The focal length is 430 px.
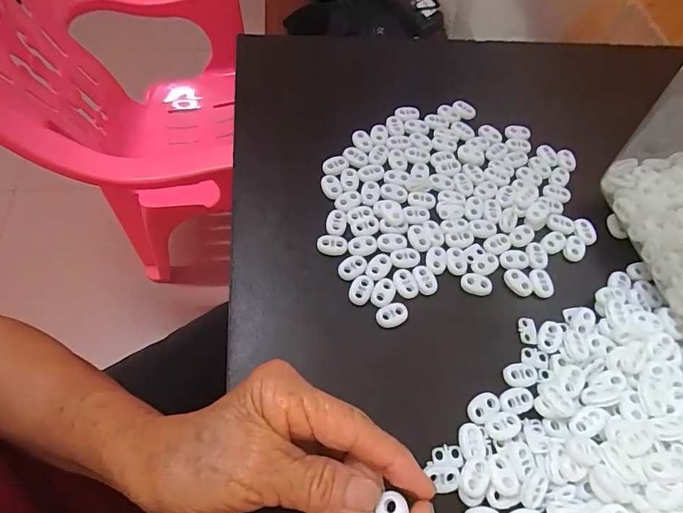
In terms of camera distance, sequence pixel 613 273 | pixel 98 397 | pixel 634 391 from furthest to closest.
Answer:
pixel 613 273, pixel 634 391, pixel 98 397

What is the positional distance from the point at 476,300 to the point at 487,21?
1.880ft

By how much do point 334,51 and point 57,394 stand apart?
0.41 m

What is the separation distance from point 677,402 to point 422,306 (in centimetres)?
16.3

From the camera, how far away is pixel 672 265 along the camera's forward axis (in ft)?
0.98

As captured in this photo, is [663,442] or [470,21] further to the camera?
[470,21]

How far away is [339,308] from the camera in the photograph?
301 mm

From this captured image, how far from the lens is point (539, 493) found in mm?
252

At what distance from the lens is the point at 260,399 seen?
0.19 m

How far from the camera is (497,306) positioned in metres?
0.31

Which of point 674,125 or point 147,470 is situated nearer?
point 147,470

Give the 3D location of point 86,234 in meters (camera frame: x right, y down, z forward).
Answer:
(-0.905, -0.080, 1.491)

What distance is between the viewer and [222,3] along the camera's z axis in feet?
3.13

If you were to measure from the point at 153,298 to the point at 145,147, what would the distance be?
0.80 metres

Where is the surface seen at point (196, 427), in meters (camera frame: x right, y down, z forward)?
(-0.065, 0.076, 0.191)

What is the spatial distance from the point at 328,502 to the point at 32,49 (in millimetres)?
904

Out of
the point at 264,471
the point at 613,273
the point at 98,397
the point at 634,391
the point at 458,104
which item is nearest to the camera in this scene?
the point at 264,471

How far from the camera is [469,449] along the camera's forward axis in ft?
0.87

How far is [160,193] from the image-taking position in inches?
32.25

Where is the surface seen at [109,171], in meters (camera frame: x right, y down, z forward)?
(-0.355, -0.130, 0.640)

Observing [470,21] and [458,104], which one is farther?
[470,21]

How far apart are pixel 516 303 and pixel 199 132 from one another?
86.6 cm

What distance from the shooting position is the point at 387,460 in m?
0.19
